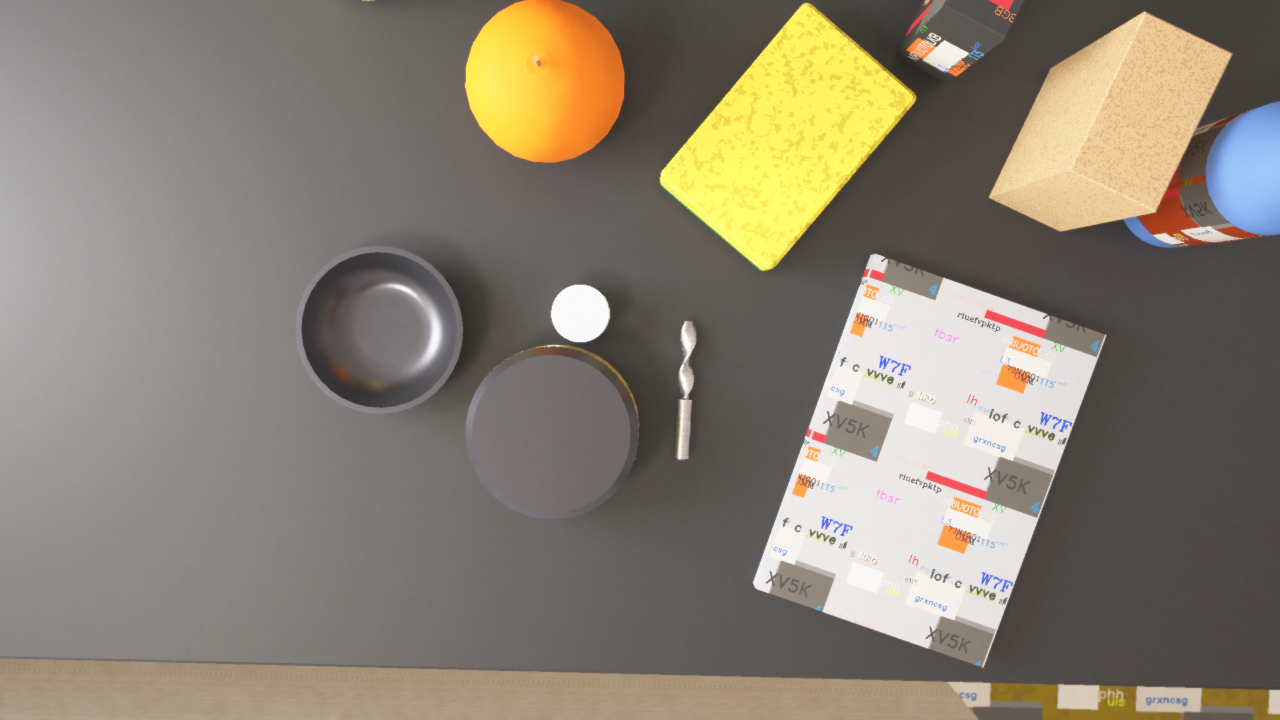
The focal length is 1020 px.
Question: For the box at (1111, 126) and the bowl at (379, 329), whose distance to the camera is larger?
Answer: the bowl

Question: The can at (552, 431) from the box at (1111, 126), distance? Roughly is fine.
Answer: 0.28 meters

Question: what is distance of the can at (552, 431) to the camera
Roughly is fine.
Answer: 0.50 meters

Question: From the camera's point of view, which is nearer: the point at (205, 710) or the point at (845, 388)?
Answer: the point at (845, 388)

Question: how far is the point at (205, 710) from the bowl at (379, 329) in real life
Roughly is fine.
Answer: 0.76 meters

